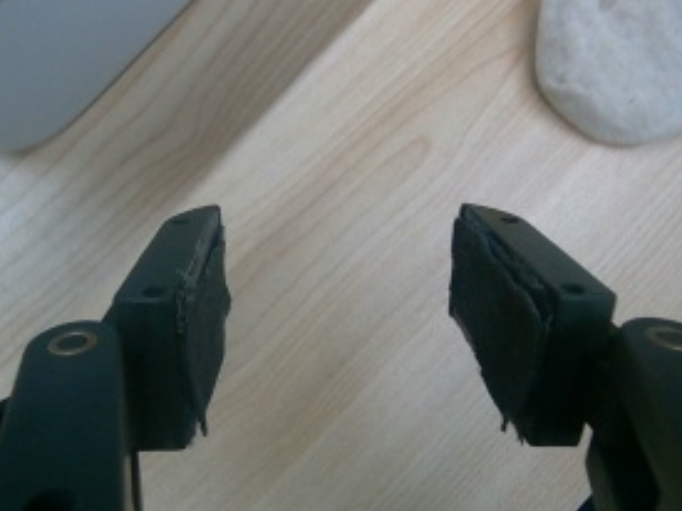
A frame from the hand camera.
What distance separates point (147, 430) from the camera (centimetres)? 8.1cm
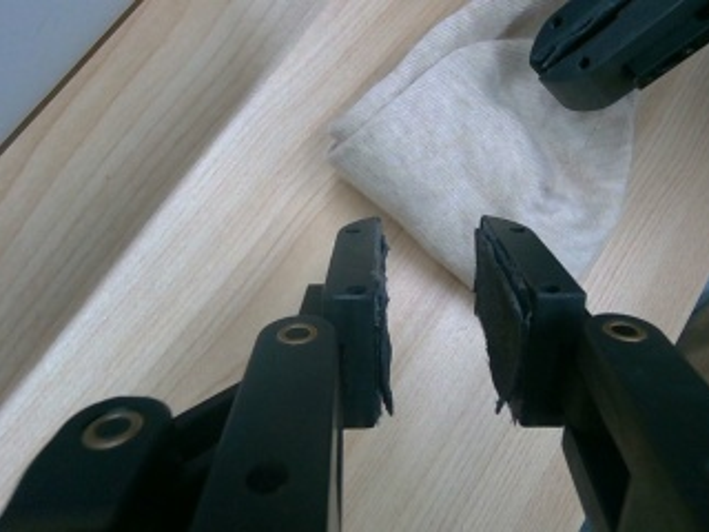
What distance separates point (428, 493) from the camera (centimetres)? 15.4cm
